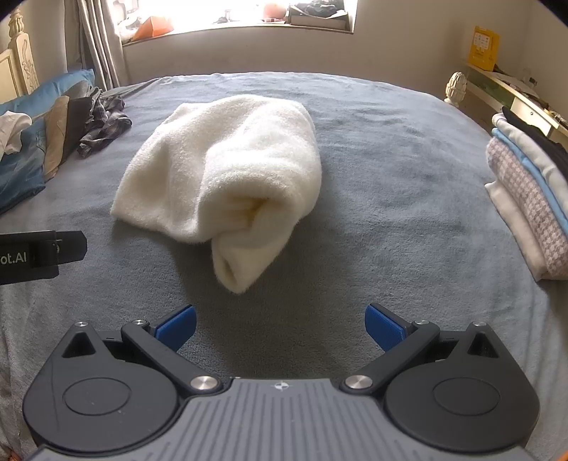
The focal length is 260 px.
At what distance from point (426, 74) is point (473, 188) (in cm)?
133.0

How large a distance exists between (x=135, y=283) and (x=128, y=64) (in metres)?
1.756

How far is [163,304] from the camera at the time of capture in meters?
0.253

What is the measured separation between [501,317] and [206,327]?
35.4 centimetres

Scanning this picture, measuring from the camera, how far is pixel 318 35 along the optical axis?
1.149m

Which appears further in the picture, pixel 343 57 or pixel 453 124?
pixel 343 57

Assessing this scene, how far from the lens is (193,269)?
0.280 m

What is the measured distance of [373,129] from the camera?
1.692 feet

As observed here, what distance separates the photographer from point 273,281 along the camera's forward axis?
10.90 inches

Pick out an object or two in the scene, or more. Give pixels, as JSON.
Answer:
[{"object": "yellow box", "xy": [484, 48]}, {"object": "shelf", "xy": [511, 92]}]

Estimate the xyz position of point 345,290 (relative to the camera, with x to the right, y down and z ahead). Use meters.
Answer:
(0.067, 0.049, 0.273)

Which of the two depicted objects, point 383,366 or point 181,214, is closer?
point 383,366

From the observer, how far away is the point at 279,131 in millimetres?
254

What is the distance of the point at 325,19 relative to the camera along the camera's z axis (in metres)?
1.140

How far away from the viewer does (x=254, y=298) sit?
0.263 meters

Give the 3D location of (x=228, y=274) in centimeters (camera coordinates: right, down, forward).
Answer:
(-5.4, 3.0, 26.1)

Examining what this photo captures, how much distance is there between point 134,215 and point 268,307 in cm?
21.5

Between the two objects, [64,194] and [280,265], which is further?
[64,194]
